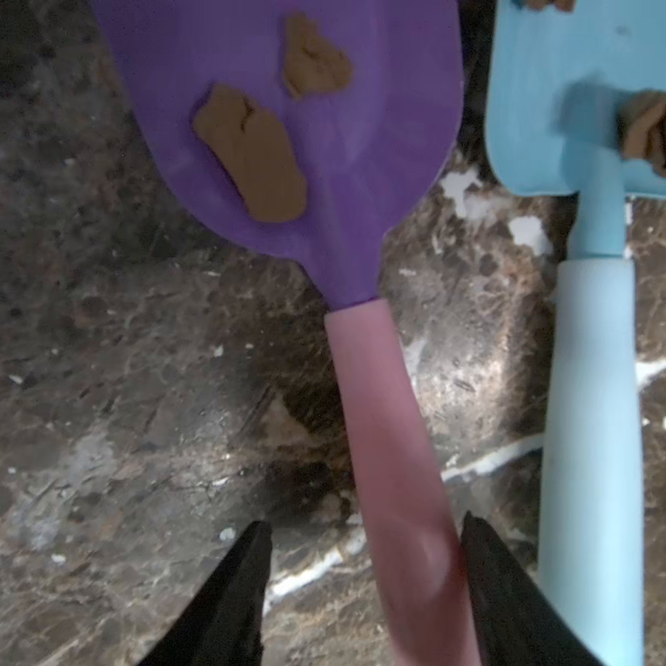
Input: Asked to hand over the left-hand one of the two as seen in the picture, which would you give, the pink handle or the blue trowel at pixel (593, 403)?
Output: the pink handle
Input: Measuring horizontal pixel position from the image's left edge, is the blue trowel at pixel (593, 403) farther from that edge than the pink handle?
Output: yes
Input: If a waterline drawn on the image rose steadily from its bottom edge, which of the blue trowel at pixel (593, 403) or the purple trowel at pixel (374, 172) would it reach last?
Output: the purple trowel
